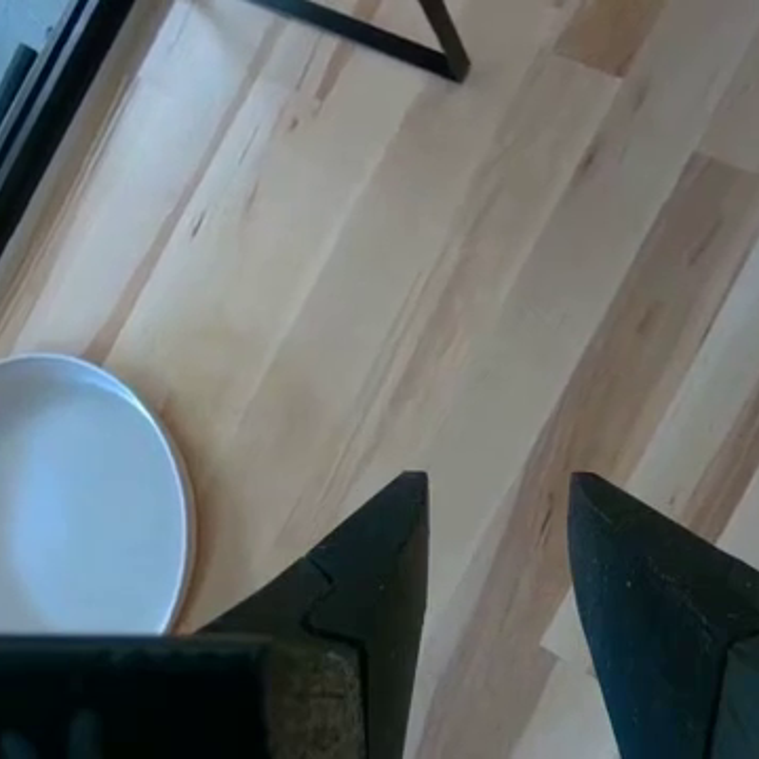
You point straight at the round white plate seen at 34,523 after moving 231 mm left and 139 mm down.
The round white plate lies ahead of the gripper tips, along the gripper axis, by 219 mm.
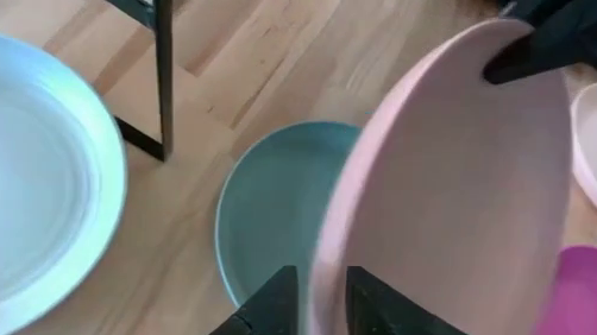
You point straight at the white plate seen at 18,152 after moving 185 mm left and 11 mm up.
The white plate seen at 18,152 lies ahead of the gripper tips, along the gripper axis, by 147 mm.
